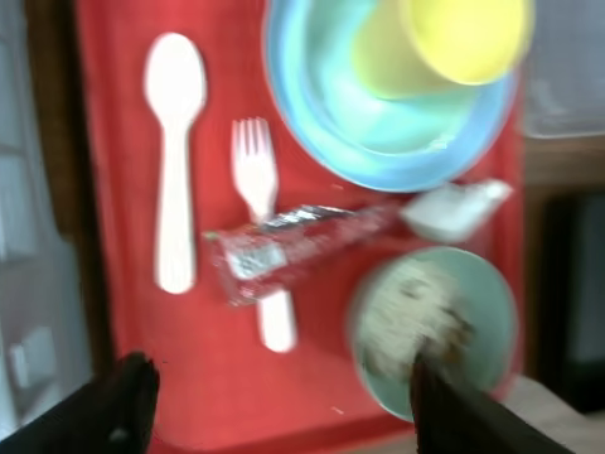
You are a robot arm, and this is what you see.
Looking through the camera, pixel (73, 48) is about 24cm away.
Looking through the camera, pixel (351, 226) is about 29cm away.
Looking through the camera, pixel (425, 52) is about 21cm away.
